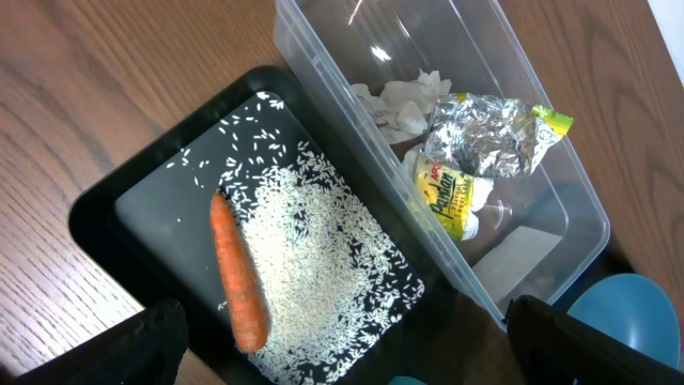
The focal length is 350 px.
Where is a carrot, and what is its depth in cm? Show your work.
Location: (238, 274)
Opposite edges: (223, 198), (255, 350)
Size in the image = sqrt((255 - 223)^2 + (350 - 198)^2) = 155 px
True size: about 12.4 cm
Depth = focal length * true size / size in the image = 350 * 12.4 / 155 = 28.0 cm
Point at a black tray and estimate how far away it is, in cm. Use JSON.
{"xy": [155, 281], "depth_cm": 27.3}
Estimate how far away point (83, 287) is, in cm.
26.3
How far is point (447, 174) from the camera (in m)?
0.30
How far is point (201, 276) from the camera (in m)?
0.28
